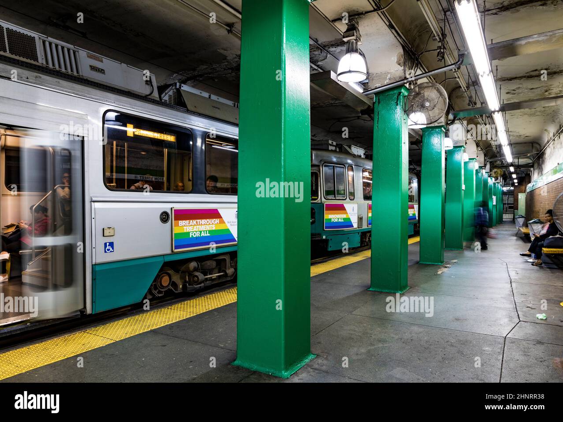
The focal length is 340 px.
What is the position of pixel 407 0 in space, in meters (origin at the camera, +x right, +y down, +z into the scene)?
(2.06, -3.44, 5.62)

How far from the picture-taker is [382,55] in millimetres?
6085

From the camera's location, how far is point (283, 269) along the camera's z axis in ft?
9.34

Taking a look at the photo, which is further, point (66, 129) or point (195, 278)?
point (195, 278)

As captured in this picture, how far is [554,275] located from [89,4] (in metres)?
10.4

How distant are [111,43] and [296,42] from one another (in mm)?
6056

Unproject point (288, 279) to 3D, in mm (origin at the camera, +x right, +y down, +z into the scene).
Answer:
(60, 579, 2909)

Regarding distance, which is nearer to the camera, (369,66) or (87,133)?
(87,133)

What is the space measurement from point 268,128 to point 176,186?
2489 mm

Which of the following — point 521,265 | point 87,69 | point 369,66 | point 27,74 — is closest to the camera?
point 27,74

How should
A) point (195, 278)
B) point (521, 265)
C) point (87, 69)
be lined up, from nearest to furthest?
point (87, 69) → point (195, 278) → point (521, 265)

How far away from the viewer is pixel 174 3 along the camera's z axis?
19.1 ft

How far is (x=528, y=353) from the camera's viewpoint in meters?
3.28

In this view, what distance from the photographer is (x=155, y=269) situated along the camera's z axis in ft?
15.2

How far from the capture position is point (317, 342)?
3576 millimetres

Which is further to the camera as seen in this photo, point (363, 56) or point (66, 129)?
point (363, 56)

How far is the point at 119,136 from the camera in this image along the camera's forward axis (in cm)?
430

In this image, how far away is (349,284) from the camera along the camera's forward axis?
244 inches

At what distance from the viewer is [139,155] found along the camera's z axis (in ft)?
14.8

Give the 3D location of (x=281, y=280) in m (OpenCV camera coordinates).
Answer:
(0.00, 0.58, 2.86)

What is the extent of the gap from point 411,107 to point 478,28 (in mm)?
1430

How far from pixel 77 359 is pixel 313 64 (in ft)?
26.0

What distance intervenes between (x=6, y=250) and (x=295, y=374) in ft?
18.6
